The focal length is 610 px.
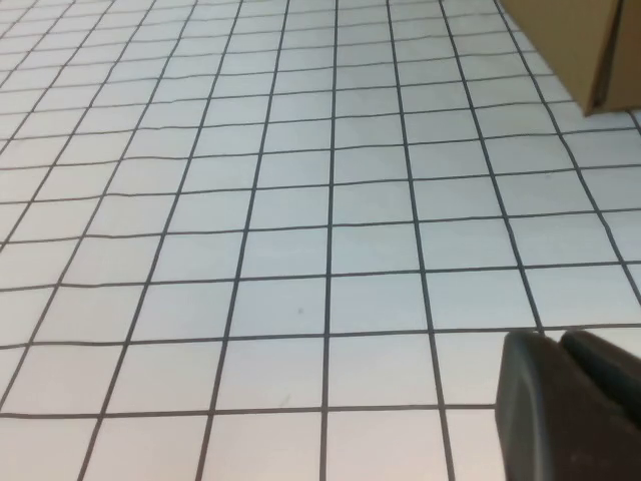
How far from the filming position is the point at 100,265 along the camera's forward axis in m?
0.321

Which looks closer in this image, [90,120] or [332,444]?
[332,444]

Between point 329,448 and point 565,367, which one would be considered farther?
point 329,448

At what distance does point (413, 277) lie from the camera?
0.293 meters

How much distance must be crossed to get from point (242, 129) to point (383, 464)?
256mm

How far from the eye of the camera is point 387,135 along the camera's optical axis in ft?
1.272

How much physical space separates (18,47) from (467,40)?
400mm

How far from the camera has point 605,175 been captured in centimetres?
33.6

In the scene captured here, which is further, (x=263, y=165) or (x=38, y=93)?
(x=38, y=93)

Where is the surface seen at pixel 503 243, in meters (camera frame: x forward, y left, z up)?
(0.304, -0.090, 0.002)

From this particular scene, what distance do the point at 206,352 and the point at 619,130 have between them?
0.895 ft

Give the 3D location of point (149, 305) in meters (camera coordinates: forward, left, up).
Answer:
(0.295, 0.083, -0.028)

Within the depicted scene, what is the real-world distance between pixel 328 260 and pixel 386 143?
0.109 meters

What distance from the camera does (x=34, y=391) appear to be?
0.865ft

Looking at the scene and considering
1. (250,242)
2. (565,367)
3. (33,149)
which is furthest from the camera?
(33,149)

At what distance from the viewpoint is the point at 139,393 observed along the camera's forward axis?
25.7 centimetres

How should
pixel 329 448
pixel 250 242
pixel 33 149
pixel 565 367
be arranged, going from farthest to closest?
pixel 33 149 > pixel 250 242 > pixel 329 448 > pixel 565 367

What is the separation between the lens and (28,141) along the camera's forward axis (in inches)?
16.84

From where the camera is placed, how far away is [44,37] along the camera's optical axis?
0.572m

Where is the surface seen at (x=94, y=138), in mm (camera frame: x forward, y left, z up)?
(420, 156, 74)

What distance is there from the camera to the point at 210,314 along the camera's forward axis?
28.7 centimetres

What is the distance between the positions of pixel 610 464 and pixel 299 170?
0.308 meters
